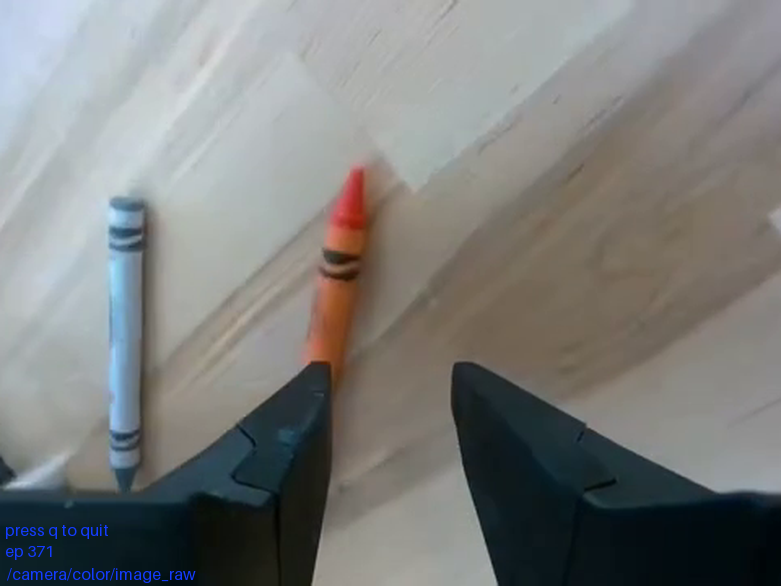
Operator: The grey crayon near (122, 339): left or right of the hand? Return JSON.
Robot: {"estimate": "left"}
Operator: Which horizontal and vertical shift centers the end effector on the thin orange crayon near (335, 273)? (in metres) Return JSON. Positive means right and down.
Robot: {"right_m": -0.014, "down_m": -0.020}
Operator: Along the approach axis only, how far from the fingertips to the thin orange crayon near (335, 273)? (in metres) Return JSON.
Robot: {"estimate_m": 0.017}
